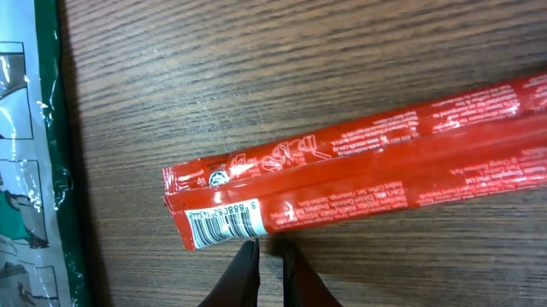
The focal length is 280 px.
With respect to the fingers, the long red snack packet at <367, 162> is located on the right.
